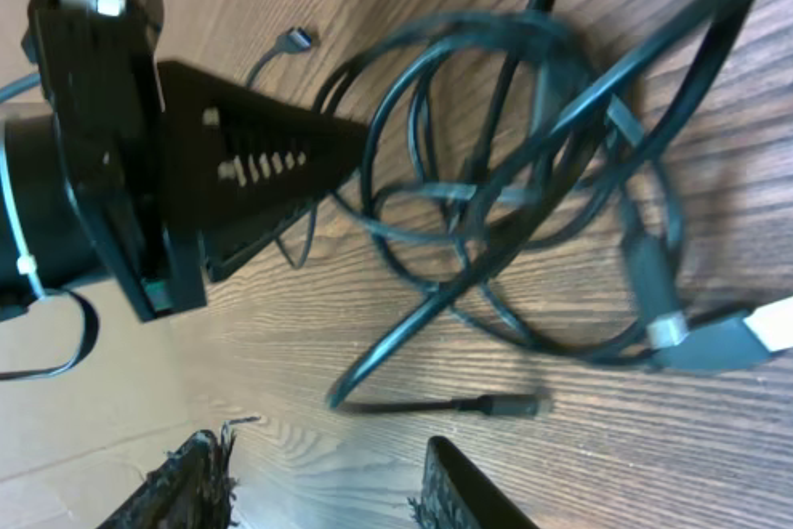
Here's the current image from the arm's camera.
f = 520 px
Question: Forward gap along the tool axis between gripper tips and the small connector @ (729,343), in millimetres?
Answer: about 56 mm

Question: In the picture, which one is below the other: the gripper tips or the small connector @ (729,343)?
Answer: the gripper tips

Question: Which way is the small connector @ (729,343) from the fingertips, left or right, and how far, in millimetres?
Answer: right by 115 mm

